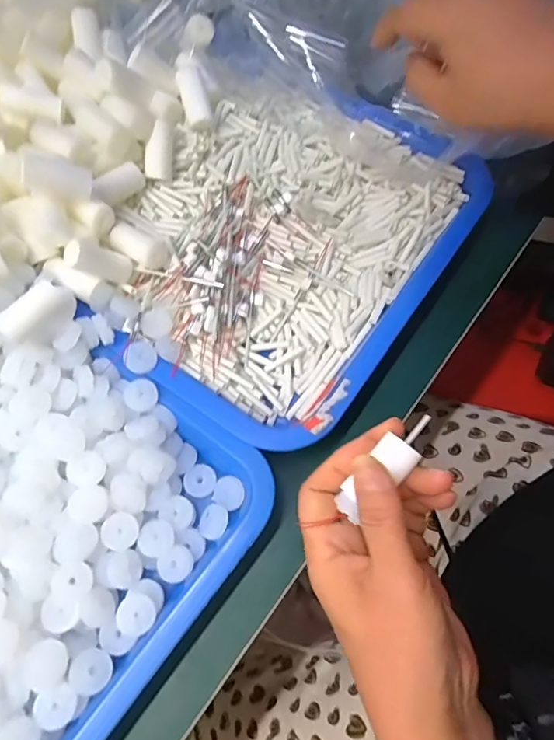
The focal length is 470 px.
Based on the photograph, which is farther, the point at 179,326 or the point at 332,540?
the point at 179,326

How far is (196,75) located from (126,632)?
38.4 cm

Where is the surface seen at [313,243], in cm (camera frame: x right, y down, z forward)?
(2.7, -9.5, 36.1)

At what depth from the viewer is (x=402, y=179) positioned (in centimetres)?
37.4

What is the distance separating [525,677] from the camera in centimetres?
33.9

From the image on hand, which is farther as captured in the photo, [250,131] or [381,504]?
[250,131]

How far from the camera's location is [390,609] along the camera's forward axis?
201 millimetres

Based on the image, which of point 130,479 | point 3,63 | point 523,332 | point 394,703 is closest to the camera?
point 394,703

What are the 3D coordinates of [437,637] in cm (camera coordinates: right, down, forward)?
(6.7, 11.2, 19.5)

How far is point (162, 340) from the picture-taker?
0.32 metres

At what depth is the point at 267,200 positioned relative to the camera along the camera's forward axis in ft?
1.19

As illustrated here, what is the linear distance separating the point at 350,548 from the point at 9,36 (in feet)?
1.39

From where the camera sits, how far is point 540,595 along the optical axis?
358mm

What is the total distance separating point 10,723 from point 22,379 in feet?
0.60

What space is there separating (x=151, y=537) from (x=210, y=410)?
0.272 ft

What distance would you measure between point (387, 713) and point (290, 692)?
0.35m

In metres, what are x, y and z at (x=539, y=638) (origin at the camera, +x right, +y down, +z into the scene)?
(0.196, 0.200, 0.348)

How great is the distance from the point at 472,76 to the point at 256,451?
0.831 ft

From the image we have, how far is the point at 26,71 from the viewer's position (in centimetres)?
35.5

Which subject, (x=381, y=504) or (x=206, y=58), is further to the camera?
(x=206, y=58)

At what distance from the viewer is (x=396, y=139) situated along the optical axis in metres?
0.40

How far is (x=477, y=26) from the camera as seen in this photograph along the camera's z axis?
27.0cm

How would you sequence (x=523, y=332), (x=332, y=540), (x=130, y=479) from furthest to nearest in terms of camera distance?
(x=523, y=332)
(x=130, y=479)
(x=332, y=540)
